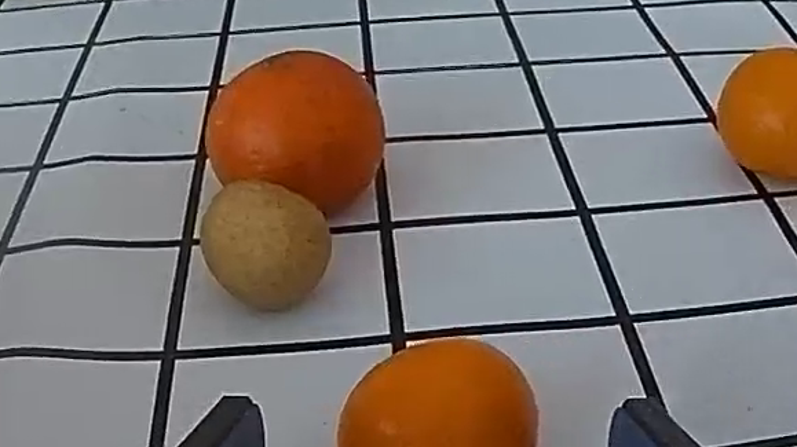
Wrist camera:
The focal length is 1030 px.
Say which is more distant from the camera: the larger orange near column 442, row 424 or the small tan fruit near column 267, row 244.

small tan fruit

Determine the physical width of the small tan fruit near column 267, row 244. [centimetres]

2.8

